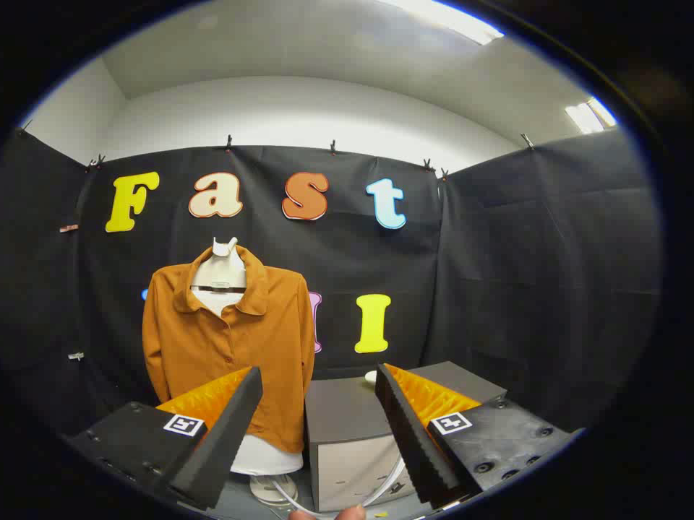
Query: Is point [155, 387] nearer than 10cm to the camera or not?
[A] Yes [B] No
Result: [B] No
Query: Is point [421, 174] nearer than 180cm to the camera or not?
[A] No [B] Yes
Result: [B] Yes
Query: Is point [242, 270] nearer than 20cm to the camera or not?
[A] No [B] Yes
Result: [A] No
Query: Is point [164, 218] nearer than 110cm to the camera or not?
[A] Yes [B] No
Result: [A] Yes
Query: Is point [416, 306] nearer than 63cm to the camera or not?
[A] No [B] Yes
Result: [A] No
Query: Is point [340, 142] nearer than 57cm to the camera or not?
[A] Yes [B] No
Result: [B] No
